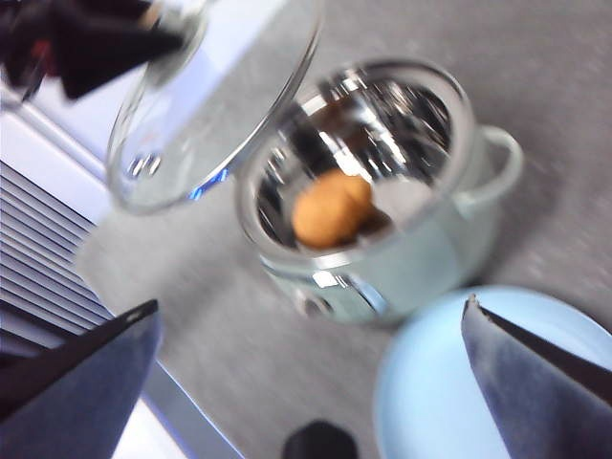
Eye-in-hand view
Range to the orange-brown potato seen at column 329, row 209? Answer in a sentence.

It's roughly 416 mm from the lens.

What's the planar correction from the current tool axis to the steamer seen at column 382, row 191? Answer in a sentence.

In the end effector's frame, pointing the fingers straight at the steamer seen at column 382, row 191 calls for a shift of 82 mm to the right and 70 mm down.

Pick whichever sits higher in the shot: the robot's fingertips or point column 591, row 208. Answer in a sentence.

In the shot, point column 591, row 208 appears higher than the robot's fingertips.

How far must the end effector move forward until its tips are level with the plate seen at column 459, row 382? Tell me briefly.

Approx. 182 mm.

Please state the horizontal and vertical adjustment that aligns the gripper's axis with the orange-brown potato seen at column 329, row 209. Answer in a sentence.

To line the gripper up with the orange-brown potato seen at column 329, row 209 in its own frame, it should move 16 mm to the right and 62 mm down.

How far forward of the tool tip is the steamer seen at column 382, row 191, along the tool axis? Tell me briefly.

371 mm.

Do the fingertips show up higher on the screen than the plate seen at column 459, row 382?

Yes.

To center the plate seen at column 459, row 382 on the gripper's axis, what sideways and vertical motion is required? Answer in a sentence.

Translate 125 mm to the right and 185 mm down.

